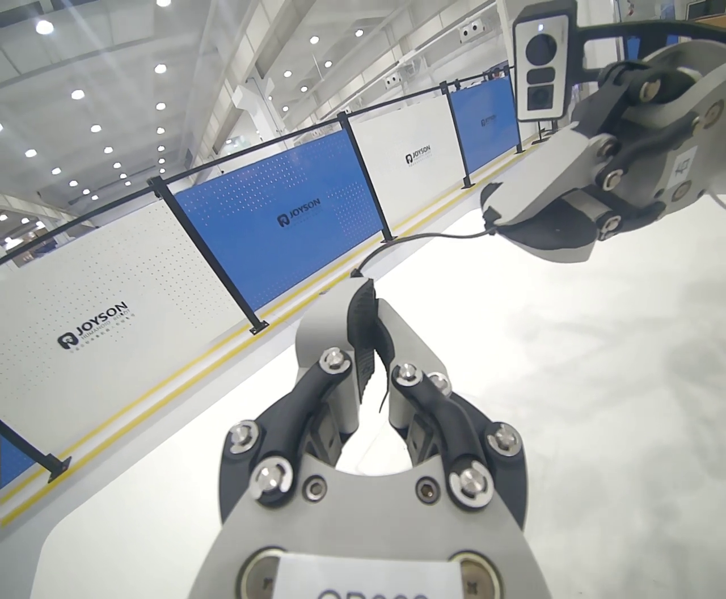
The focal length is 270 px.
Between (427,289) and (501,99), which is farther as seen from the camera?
(501,99)

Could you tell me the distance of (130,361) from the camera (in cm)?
164.2

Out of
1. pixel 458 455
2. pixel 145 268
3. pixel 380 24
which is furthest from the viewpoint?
pixel 380 24

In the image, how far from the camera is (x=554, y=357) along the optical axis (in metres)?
0.254

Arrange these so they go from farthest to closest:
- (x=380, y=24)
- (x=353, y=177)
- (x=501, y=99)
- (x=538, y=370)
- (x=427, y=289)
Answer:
(x=380, y=24), (x=501, y=99), (x=353, y=177), (x=427, y=289), (x=538, y=370)

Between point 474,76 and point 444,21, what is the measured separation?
2392 mm

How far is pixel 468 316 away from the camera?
35.3cm

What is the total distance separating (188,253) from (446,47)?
5.570m

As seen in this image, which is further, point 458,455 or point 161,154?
point 161,154

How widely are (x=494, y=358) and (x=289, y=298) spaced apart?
7.023 ft

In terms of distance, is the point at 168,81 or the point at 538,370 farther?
the point at 168,81

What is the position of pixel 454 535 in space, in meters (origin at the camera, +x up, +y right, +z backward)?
(-0.046, 0.017, -0.051)

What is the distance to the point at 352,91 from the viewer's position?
17.200 ft

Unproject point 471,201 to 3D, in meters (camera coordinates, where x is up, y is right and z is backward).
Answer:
(1.024, 1.067, -2.814)

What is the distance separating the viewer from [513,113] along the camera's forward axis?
3409 millimetres

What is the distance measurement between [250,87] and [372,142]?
3.160 m

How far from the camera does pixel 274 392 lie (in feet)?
1.218

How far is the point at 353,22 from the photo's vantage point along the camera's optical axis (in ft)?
13.753

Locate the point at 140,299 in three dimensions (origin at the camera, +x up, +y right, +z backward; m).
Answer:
(0.002, -1.403, -1.604)

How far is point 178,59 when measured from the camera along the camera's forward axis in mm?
3371

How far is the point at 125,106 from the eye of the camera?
3.529 meters

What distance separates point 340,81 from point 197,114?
275.1 cm

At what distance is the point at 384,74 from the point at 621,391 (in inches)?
252.99
